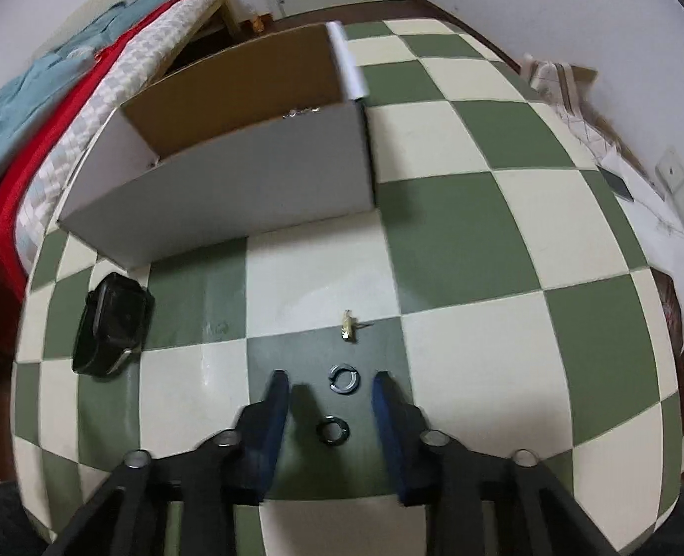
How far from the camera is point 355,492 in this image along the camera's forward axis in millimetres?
107

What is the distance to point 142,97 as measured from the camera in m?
0.168

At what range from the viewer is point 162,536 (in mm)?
45

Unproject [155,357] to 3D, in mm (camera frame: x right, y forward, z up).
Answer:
(-107, 148, -44)

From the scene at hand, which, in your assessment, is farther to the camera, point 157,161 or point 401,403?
point 157,161

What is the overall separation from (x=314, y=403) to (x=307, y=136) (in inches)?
4.43

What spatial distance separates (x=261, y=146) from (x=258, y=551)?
0.184m

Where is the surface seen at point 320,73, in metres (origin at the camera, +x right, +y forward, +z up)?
(-0.014, 0.188, 0.150)

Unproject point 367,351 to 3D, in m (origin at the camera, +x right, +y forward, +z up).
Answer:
(0.011, 0.133, -0.032)

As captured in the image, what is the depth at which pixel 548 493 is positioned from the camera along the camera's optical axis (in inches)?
1.86

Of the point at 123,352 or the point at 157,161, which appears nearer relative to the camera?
the point at 123,352

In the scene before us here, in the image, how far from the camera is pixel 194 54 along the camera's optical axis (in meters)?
1.484

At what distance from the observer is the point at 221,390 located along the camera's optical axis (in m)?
0.135

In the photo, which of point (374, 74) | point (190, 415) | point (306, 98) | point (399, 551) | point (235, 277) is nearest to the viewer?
point (399, 551)

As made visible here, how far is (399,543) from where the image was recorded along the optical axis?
0.093 meters

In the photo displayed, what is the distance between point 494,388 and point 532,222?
0.094 m

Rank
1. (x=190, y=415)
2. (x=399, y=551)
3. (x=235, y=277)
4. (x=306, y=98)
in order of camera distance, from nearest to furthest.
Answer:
(x=399, y=551) < (x=190, y=415) < (x=235, y=277) < (x=306, y=98)

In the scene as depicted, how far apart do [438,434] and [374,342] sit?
0.204 ft

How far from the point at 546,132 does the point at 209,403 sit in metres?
0.285

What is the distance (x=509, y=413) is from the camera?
0.363ft

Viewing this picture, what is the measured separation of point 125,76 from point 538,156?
80.4 centimetres

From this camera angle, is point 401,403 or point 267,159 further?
point 267,159

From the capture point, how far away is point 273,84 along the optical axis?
19.1 cm
